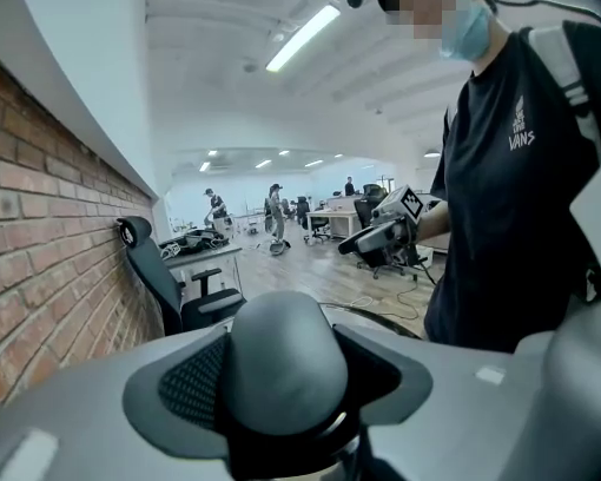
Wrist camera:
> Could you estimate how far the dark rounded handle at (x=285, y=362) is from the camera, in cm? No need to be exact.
roughly 8 centimetres
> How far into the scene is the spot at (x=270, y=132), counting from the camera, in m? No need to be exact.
roughly 2.81 metres
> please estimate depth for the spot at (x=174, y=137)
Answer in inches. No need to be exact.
roughly 80 inches
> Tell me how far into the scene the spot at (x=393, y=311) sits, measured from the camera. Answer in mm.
roughly 1627 millimetres
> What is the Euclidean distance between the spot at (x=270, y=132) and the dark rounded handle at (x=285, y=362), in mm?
roughly 3401 millimetres
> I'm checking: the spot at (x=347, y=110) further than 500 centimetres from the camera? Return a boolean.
false
